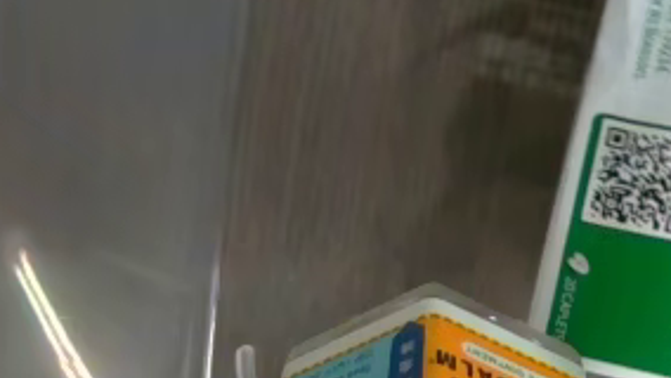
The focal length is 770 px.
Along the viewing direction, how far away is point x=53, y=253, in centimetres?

approximately 16.6 cm

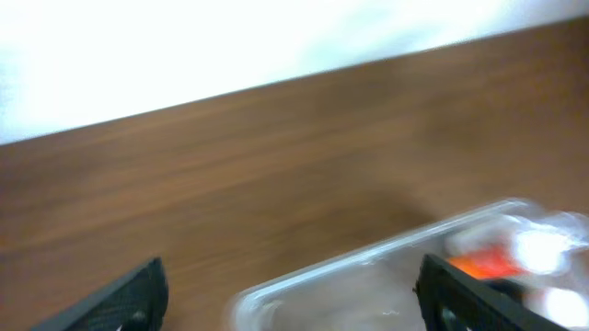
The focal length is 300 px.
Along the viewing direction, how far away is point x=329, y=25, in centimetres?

approximately 41.2 cm

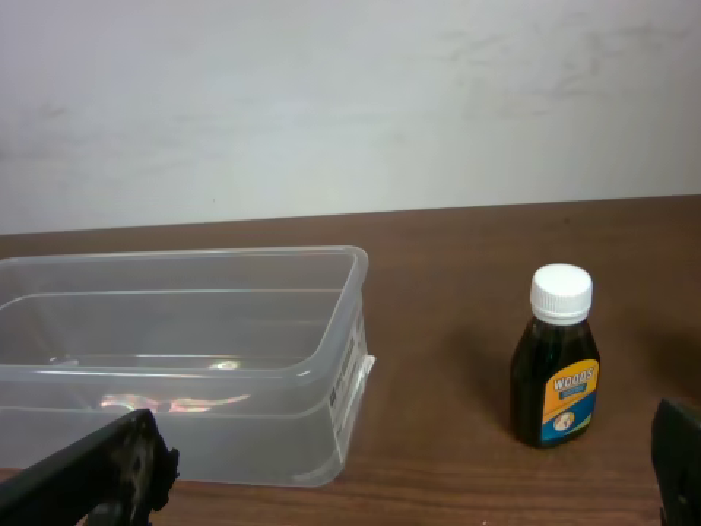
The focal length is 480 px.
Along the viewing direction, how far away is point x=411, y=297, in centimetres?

approximately 44.8 cm

